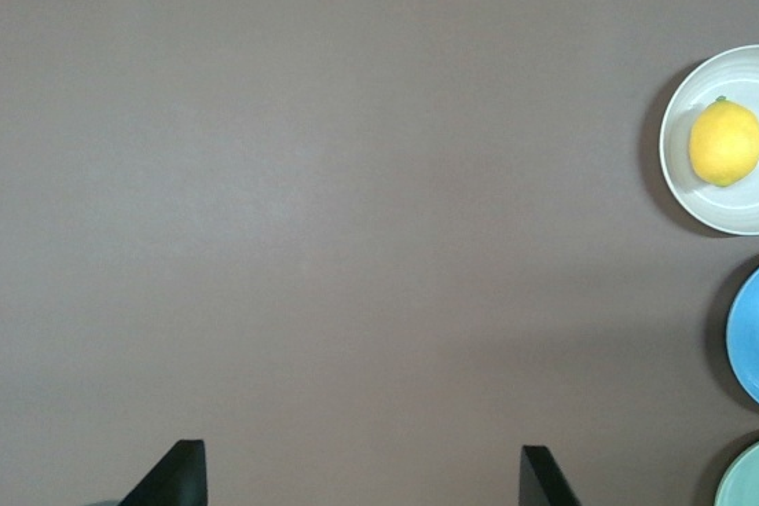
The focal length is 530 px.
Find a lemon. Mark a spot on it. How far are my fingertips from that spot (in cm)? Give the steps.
Where the fingertips would meet: at (364, 471), depth ≈ 16.4 cm
Lemon: at (723, 142), depth ≈ 52.4 cm
Ahead = object depth − fingertip depth = 52.4 − 16.4 = 36.0 cm
Right of the fingertips ≈ 33.4 cm
Down from the fingertips ≈ -18.9 cm
Distance = √(ahead² + right² + down²) = √(36.0² + 33.4² + (-18.9)²) = 52.6 cm
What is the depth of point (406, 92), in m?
0.586
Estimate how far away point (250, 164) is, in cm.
59.6
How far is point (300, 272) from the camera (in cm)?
60.6
